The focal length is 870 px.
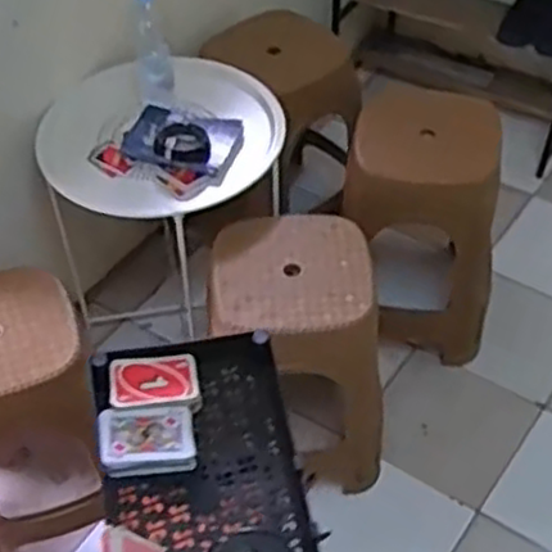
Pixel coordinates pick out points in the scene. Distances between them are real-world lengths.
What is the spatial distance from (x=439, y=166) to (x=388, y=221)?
0.442 feet

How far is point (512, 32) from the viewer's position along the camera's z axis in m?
2.299

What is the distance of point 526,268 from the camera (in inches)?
82.32

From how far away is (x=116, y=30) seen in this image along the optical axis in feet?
5.824

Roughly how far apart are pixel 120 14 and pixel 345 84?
1.709 ft

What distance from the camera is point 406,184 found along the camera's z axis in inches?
66.19

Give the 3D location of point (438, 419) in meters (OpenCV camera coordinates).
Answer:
(0.337, 0.302, 1.809)

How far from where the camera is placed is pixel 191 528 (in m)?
0.809

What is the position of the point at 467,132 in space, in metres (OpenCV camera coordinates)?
(0.354, -0.256, 1.714)

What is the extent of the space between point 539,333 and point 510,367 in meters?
0.133

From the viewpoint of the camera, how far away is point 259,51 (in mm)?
1911

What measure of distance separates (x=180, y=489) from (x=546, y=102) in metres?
1.917

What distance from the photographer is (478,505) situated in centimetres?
166.9

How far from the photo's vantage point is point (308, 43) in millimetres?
1950

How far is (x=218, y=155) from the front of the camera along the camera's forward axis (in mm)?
1592

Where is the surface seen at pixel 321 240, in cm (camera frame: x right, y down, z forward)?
(7.6, -5.4, 152.2)

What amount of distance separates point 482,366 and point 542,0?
93.1 cm
